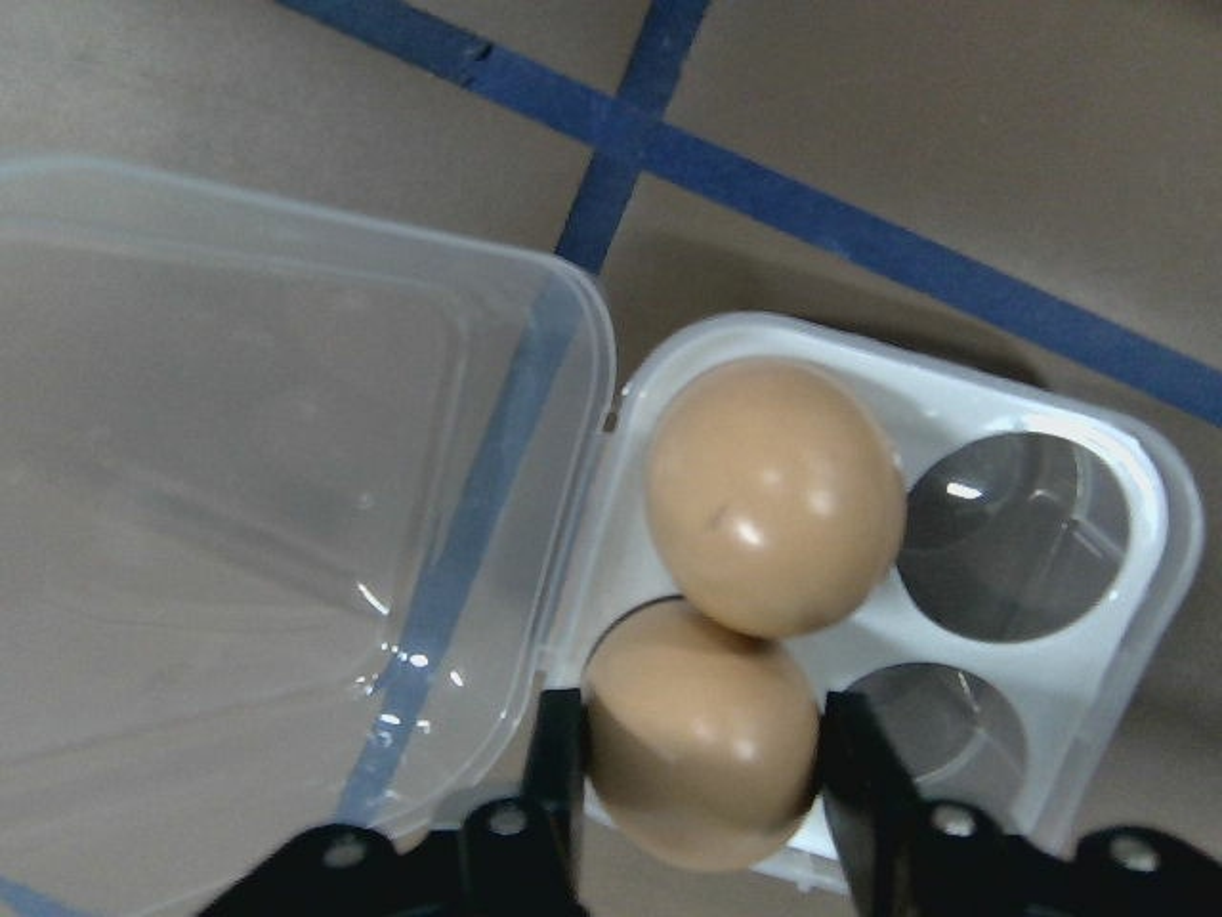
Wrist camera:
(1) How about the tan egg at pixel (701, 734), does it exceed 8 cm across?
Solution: No
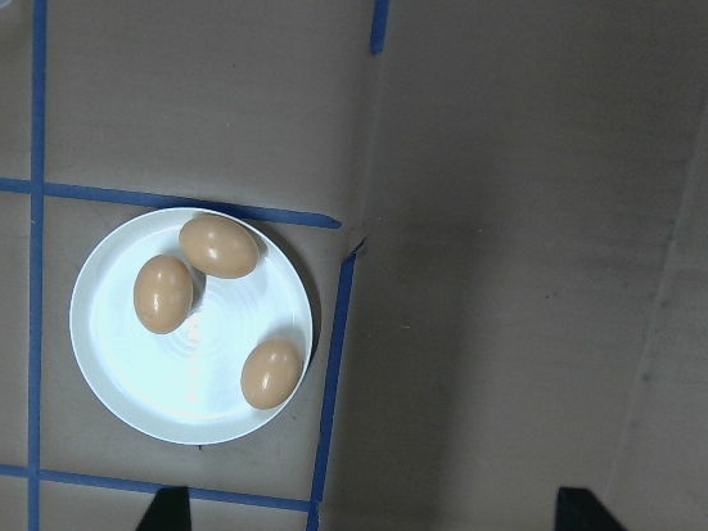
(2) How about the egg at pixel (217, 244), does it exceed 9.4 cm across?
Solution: No
